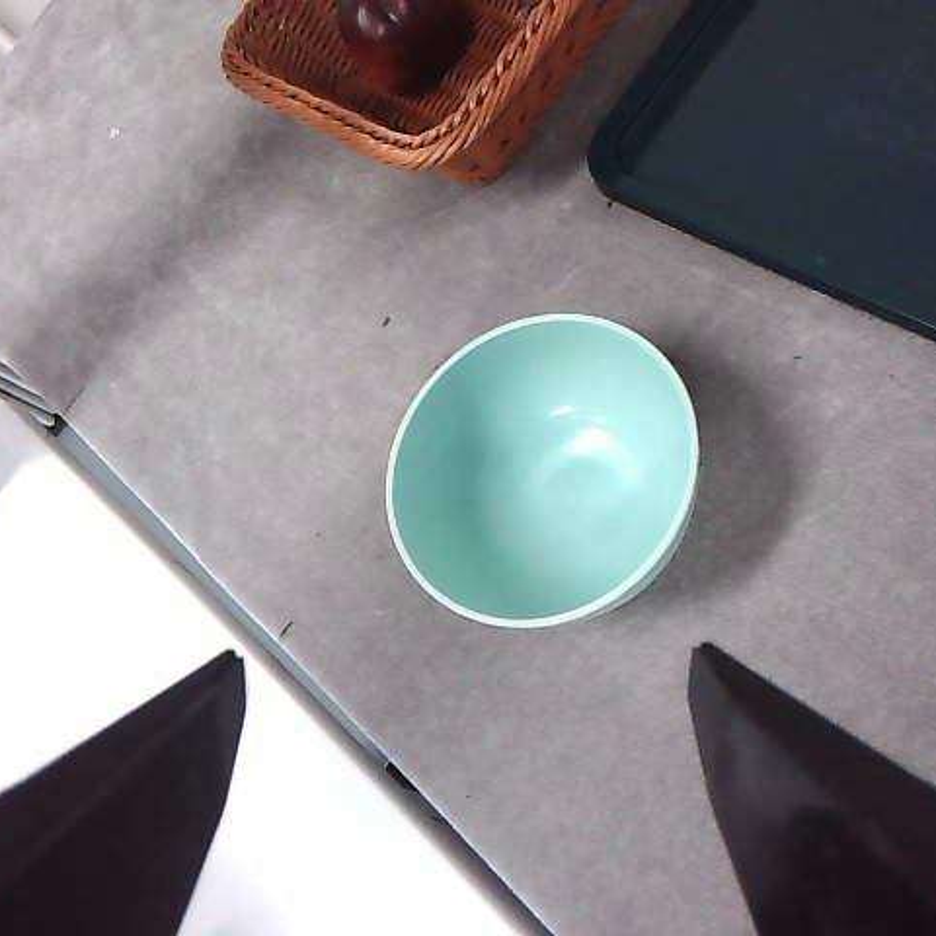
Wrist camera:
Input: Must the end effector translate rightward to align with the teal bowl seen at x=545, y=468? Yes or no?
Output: yes
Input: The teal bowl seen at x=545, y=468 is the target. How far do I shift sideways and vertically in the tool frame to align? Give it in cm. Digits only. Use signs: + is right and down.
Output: [3.3, 6.3]
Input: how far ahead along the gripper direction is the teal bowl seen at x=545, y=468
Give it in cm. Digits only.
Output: 24.0
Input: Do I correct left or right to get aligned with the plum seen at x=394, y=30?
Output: left
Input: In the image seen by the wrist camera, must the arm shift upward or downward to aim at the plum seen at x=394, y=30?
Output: up
